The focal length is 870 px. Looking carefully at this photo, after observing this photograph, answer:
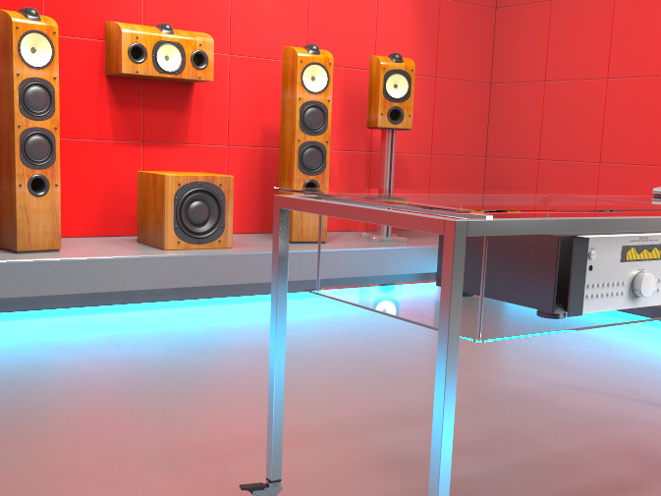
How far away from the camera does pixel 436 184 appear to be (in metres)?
5.87

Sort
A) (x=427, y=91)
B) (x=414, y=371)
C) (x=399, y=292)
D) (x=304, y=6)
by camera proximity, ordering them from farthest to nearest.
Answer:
(x=427, y=91)
(x=304, y=6)
(x=414, y=371)
(x=399, y=292)

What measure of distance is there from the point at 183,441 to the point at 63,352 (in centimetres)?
108

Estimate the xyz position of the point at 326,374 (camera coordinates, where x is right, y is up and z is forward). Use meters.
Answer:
(-0.01, -0.44, 2.99)

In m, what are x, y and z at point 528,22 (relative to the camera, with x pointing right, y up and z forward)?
(1.30, 1.47, 5.73)

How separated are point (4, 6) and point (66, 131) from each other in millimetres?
634

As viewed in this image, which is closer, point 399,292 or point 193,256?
point 399,292

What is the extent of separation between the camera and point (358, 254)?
181 inches

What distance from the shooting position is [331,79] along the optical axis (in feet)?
15.3

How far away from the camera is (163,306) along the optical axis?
4097 mm

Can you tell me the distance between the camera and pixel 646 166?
16.4 ft

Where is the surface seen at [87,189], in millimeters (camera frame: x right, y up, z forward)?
(-1250, 301, 4577)

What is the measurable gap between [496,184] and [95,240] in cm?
282

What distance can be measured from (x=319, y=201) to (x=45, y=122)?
261 cm

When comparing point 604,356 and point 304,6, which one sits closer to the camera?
point 604,356

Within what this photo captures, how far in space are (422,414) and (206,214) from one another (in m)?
2.04

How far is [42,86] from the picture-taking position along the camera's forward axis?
3868 millimetres

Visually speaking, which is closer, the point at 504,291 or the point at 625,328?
the point at 504,291

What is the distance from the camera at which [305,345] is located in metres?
3.42

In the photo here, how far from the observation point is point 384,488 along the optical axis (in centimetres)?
199

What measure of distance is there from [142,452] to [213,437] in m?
0.20

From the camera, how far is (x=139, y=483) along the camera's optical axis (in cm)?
198

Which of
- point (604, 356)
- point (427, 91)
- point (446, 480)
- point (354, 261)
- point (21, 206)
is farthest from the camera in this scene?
point (427, 91)
